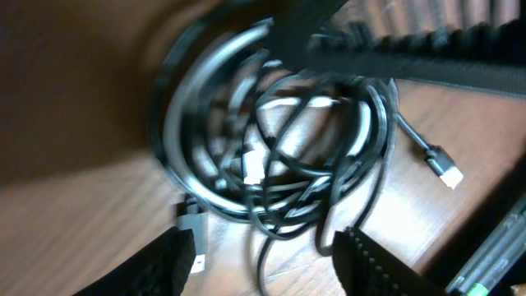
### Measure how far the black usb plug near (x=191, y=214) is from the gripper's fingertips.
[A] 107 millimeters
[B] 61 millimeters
B

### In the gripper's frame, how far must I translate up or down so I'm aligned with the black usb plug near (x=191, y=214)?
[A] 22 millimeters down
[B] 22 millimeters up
A

